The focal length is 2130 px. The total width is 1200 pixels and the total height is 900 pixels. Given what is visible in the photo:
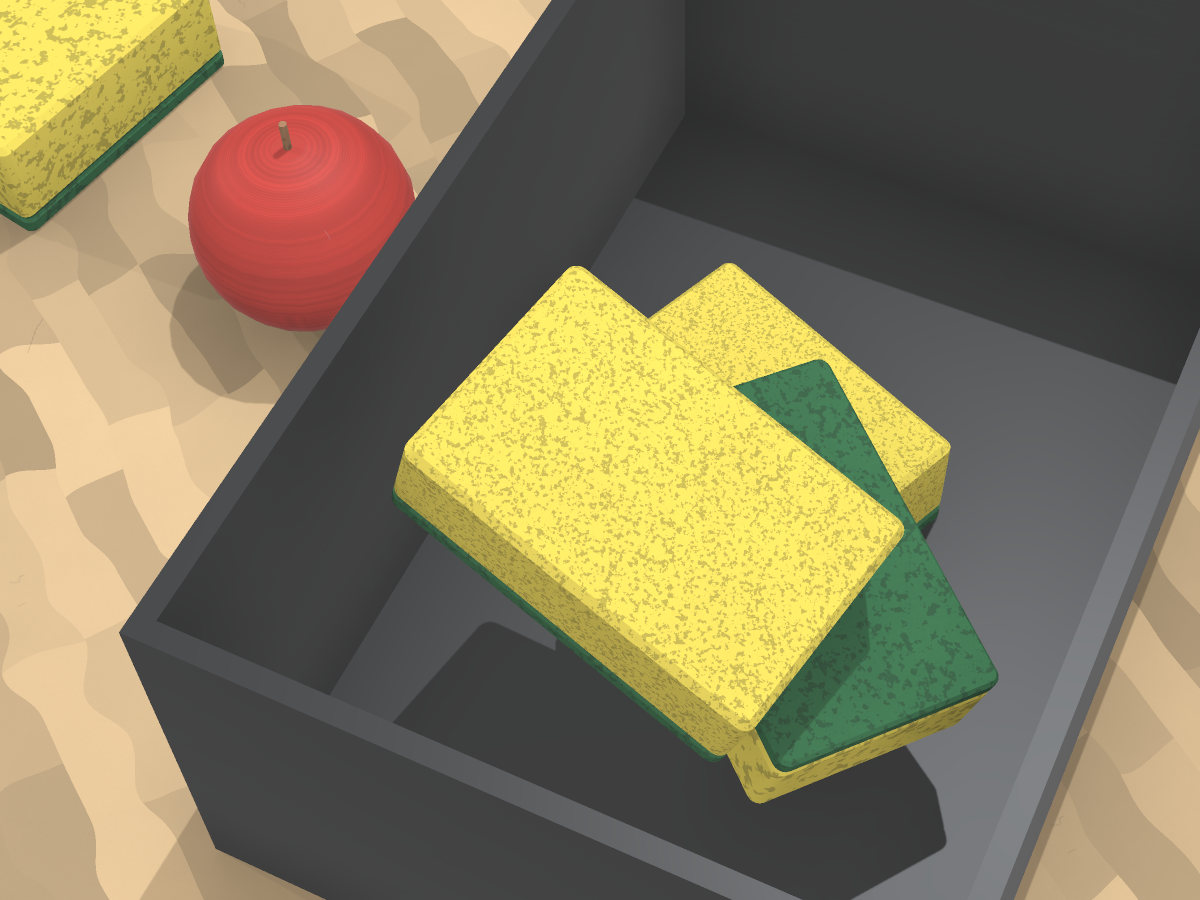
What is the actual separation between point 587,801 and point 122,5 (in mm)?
314

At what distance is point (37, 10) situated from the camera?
2.315 feet

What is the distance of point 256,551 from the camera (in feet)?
1.702

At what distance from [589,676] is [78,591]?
0.154m

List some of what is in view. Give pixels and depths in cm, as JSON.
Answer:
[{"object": "sponge", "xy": [644, 512], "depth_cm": 50.0}]

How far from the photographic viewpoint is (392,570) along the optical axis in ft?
2.008

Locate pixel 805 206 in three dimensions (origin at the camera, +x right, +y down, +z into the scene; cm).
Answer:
(6.7, -7.9, 69.5)

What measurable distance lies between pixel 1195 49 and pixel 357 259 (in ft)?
0.815

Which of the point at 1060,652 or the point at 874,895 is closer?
the point at 874,895

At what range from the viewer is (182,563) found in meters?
0.489

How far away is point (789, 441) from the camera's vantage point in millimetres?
513

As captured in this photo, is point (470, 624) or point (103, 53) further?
point (103, 53)

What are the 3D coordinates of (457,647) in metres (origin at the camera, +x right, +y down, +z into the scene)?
(-0.041, 0.056, 0.608)

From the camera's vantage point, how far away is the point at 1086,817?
22.67 inches

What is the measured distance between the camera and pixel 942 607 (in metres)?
0.543

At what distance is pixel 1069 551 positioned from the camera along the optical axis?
61.9 centimetres

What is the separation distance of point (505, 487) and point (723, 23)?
239 millimetres

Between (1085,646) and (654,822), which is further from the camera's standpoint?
(654,822)
